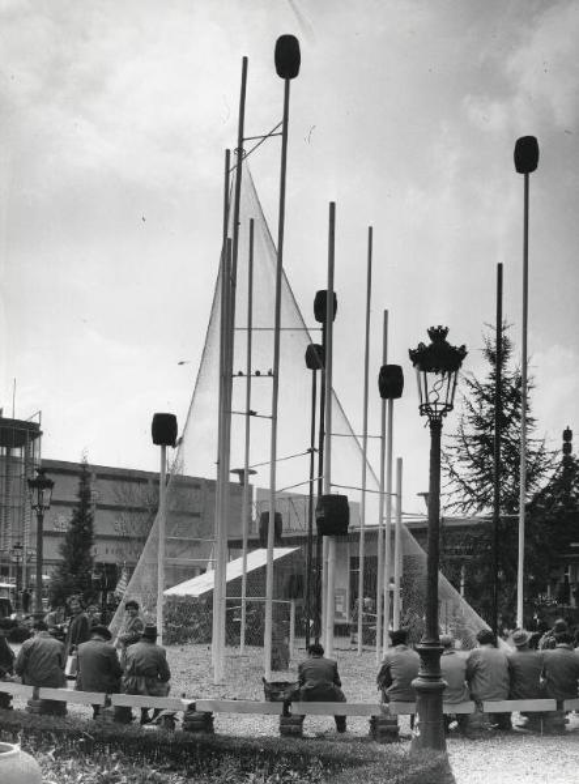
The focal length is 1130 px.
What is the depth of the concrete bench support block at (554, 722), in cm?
1335.9
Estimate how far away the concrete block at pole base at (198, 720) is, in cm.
1199.2
